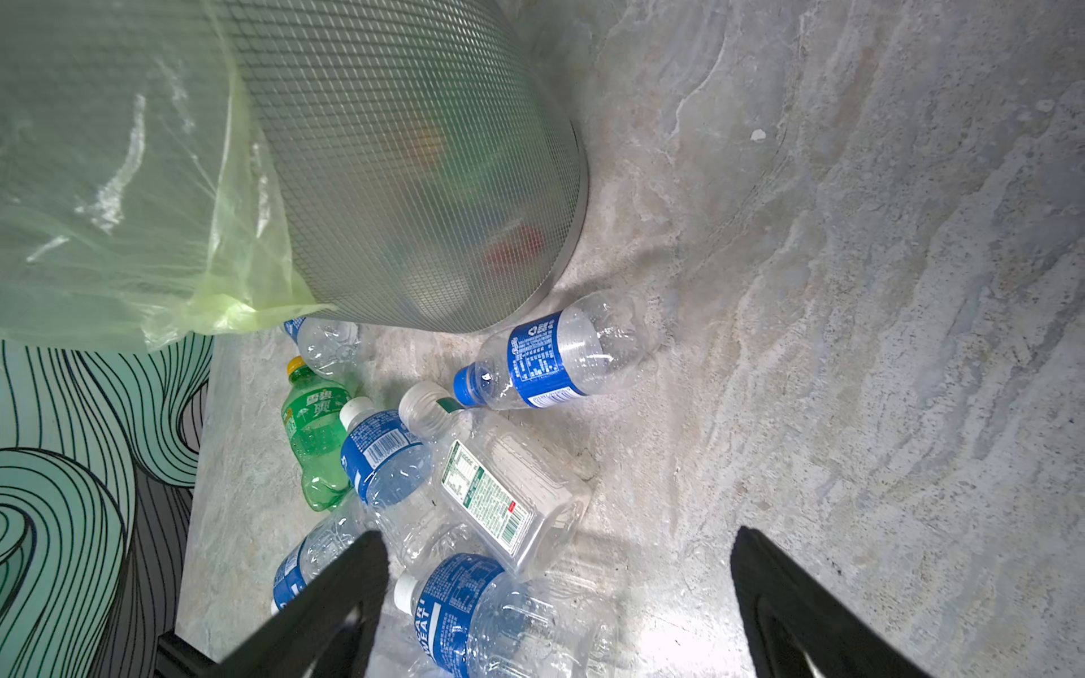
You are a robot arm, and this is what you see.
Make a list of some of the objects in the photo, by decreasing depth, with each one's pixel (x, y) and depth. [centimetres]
- clear plastic bottle: [334, 350], 37.0 cm
- green plastic bottle: [316, 434], 35.2 cm
- clear plastic bottle: [331, 536], 31.0 cm
- clear plastic bottle: [388, 466], 29.4 cm
- clear plastic bottle: [472, 617], 23.4 cm
- clear plastic bottle: [603, 342], 22.6 cm
- clear plastic bottle: [525, 505], 22.6 cm
- mesh trash can: [429, 179], 17.9 cm

